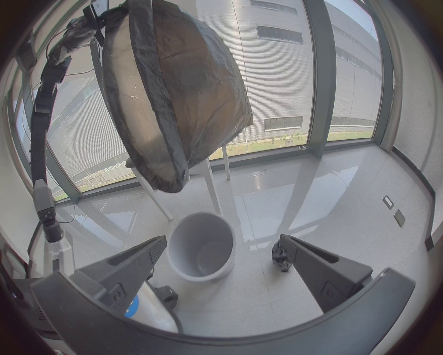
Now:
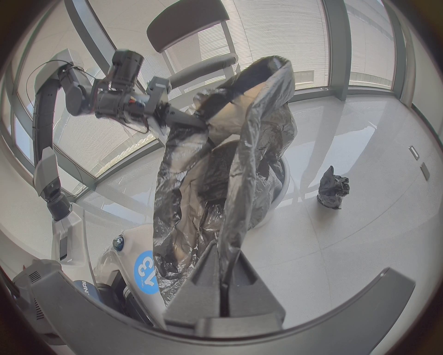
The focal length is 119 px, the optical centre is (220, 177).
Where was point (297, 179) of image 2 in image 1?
[259, 239]
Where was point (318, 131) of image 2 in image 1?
[287, 193]
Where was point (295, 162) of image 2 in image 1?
[260, 224]
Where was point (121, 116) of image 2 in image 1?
moved
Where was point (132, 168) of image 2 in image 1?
[117, 195]
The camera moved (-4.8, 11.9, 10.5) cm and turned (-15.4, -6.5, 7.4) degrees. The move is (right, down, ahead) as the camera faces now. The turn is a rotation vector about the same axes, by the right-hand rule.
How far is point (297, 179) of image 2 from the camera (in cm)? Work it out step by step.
Match in image 1: (259, 239)
Lens distortion: too large to triangulate
Depth ≈ 45.3 cm
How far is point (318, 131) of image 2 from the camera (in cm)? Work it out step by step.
Match in image 1: (287, 193)
Lens distortion: too large to triangulate
Depth ≈ 52.5 cm
